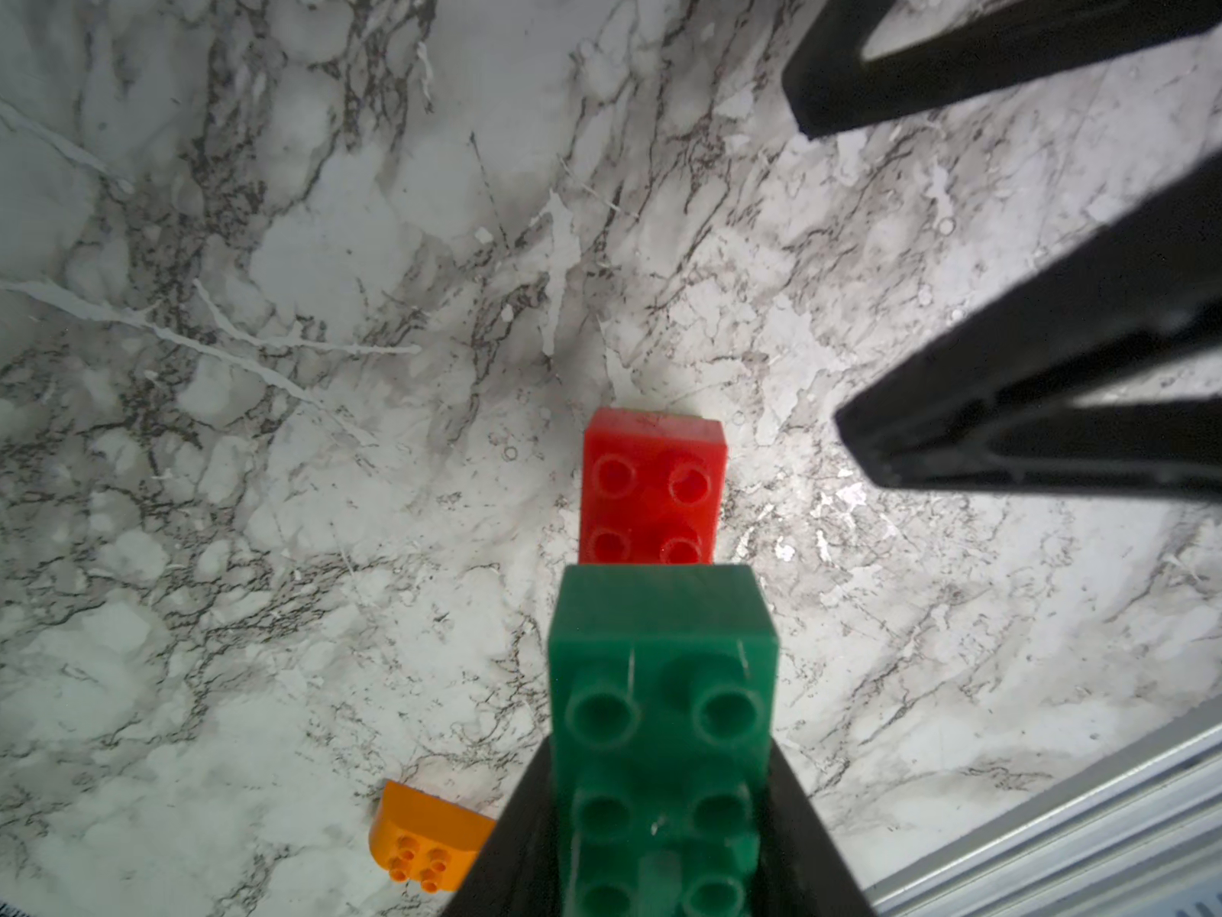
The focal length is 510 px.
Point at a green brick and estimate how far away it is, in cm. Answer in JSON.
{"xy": [661, 647], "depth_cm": 6.8}
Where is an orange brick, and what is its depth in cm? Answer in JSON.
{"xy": [427, 835], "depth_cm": 24.2}
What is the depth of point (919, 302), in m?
0.17
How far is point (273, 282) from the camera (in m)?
0.17
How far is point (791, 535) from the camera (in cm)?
19.6
